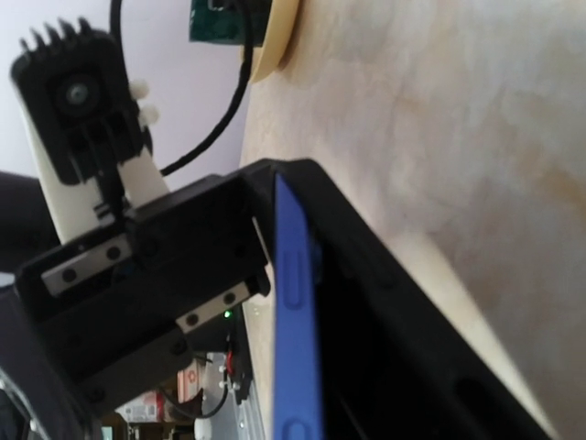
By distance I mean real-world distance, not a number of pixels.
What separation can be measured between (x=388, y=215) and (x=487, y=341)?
8.7 cm

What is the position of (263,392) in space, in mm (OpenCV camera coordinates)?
(-25, 174, 455)

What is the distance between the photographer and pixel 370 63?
9.57 inches

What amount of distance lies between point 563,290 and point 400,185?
10.3 centimetres

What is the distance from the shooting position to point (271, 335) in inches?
17.14

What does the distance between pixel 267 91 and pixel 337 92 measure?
22.2 centimetres

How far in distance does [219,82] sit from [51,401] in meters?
0.577

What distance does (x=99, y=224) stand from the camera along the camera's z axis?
7.41 inches

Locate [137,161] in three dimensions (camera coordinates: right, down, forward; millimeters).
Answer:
(-60, -23, 181)

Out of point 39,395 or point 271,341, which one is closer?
point 39,395

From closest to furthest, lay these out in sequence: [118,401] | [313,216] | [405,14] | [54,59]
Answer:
[313,216] < [54,59] < [118,401] < [405,14]

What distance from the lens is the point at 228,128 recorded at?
681 mm

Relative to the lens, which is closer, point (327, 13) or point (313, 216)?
point (313, 216)

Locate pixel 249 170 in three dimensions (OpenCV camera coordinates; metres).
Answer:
(-0.016, -0.020, 0.189)

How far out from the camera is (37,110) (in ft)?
0.444

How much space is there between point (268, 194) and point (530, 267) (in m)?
0.093

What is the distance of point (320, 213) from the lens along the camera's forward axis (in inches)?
4.21

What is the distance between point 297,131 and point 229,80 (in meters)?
0.299

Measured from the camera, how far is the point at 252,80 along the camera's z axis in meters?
0.425

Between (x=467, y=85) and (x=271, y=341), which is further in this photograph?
(x=271, y=341)

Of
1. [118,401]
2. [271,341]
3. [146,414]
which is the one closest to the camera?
[118,401]

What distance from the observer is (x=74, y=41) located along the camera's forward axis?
0.132m

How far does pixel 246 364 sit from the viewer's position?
52.7 cm
